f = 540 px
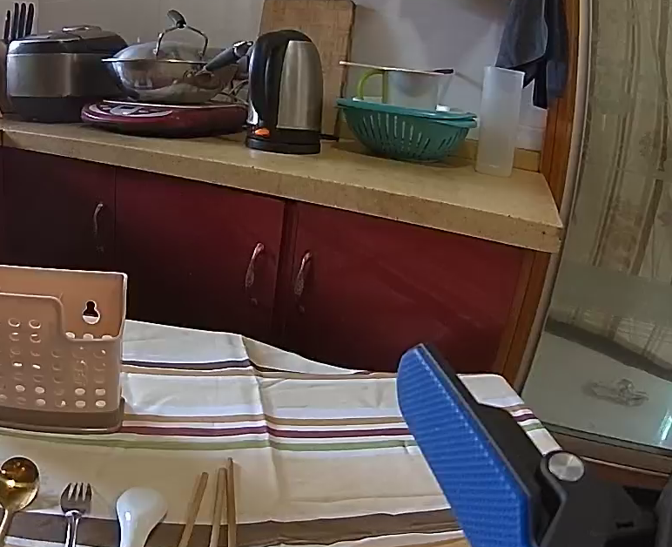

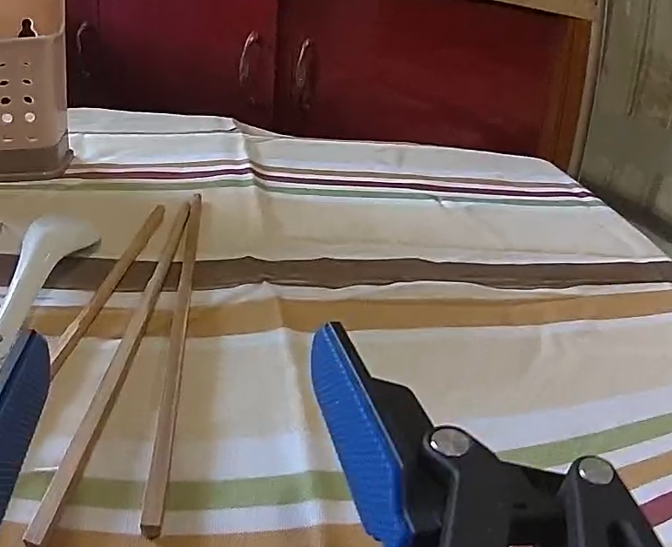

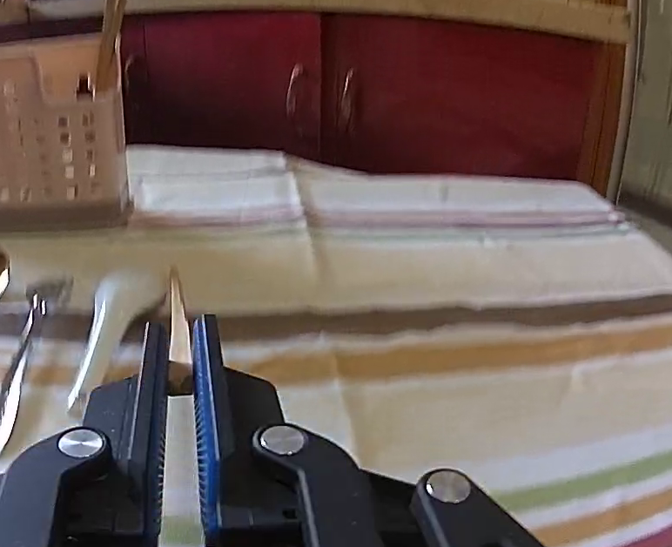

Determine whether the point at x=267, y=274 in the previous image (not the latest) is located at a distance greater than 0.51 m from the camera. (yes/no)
No.
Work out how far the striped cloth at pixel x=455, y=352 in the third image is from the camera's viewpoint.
About 0.290 m.
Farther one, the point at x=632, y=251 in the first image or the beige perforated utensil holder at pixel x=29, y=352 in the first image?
The point at x=632, y=251 in the first image.
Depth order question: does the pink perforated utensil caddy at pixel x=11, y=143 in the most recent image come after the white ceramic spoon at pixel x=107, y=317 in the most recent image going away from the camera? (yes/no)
Yes.
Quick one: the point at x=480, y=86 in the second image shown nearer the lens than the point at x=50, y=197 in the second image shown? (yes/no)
No.
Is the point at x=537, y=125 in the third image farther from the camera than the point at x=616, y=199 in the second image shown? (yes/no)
No.
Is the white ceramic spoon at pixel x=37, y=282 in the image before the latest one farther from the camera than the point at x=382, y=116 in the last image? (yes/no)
No.
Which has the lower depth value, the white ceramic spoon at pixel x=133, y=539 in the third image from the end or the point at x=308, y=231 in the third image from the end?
The white ceramic spoon at pixel x=133, y=539 in the third image from the end.
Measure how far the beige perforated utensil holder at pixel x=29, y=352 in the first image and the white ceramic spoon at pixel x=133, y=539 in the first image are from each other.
About 0.190 m.
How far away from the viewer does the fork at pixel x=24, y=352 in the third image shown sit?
About 0.247 m.
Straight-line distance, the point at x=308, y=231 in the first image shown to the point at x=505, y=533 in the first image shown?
About 0.751 m.
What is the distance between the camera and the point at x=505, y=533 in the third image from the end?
About 0.082 m.
